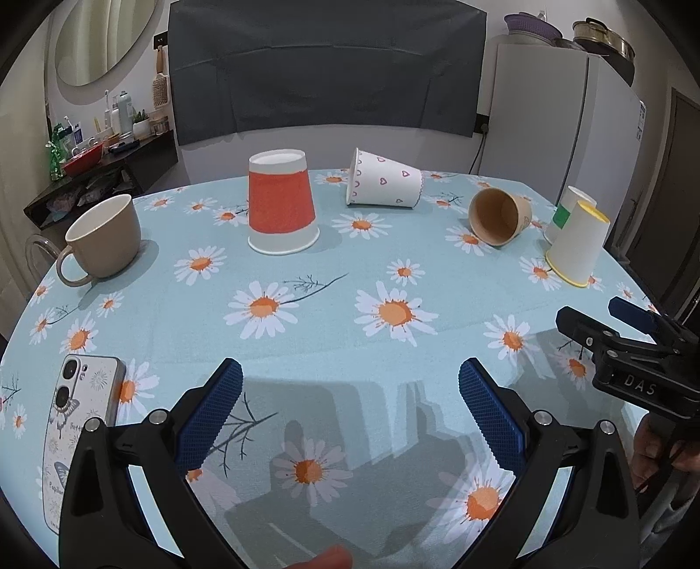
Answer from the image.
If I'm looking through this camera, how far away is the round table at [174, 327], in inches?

7.3 in

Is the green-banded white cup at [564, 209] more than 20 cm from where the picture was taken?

yes

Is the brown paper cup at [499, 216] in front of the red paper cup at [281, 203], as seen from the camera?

no

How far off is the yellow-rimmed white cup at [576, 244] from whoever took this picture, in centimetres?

23.4 cm

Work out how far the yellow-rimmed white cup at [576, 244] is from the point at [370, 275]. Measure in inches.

10.1 in

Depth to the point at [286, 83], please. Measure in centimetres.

69.2 cm

